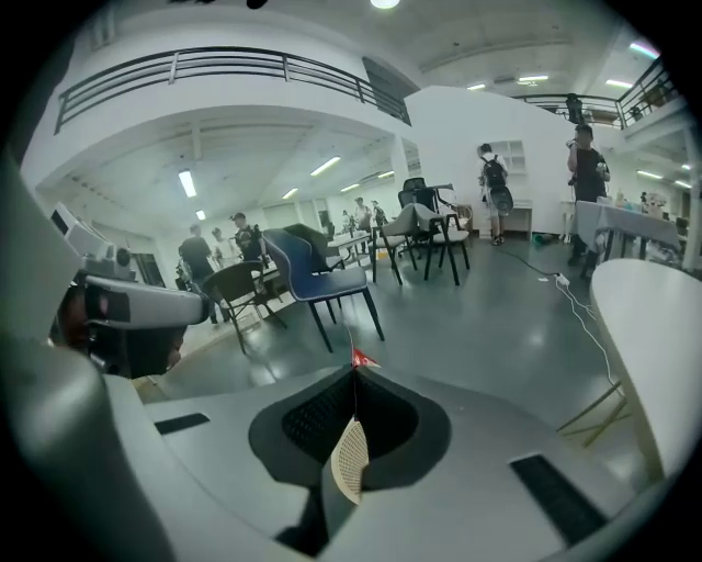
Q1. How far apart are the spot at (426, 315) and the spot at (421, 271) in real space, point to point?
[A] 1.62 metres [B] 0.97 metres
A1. B

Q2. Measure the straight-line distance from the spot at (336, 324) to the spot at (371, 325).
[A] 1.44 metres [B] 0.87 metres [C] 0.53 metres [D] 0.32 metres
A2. D

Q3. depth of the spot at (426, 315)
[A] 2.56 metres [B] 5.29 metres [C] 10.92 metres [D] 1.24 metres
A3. D

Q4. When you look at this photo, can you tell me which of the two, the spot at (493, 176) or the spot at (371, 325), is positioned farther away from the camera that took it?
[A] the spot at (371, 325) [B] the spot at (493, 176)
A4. B

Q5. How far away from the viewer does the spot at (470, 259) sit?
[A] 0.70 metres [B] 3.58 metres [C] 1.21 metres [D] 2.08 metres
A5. D

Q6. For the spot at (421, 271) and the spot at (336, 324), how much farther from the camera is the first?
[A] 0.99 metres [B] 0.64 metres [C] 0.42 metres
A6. B

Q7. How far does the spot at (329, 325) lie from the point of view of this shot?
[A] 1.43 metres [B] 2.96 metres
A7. A

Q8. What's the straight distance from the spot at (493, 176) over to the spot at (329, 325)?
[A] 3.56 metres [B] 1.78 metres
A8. A

